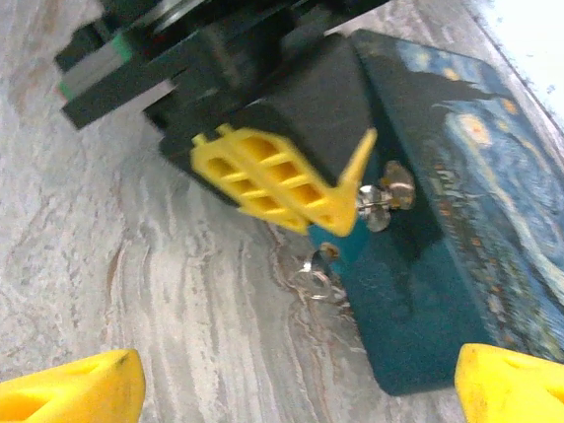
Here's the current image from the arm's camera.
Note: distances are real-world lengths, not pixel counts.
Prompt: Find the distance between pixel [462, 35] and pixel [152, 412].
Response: Around 514 millimeters.

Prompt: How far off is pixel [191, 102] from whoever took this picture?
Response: Close to 103 millimeters.

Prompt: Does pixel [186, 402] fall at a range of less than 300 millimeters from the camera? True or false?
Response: True

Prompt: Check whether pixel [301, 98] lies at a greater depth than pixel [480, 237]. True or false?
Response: False

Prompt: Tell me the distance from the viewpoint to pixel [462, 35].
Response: Approximately 467 millimeters.

